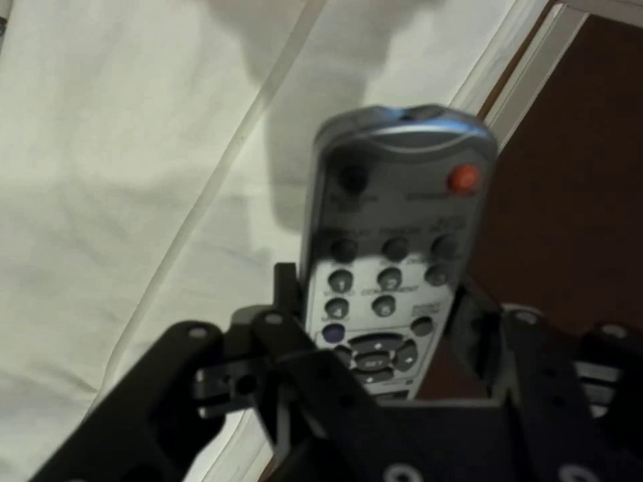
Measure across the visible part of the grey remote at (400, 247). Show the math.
Real size ≈ 5.0 cm
Opposite edges: (305, 222), (467, 266)
Apparent size = √((467 − 305)² + (266 − 222)²) = 168 px
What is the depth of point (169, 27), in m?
0.242
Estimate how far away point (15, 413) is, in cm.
36.7
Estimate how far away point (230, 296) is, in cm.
31.4
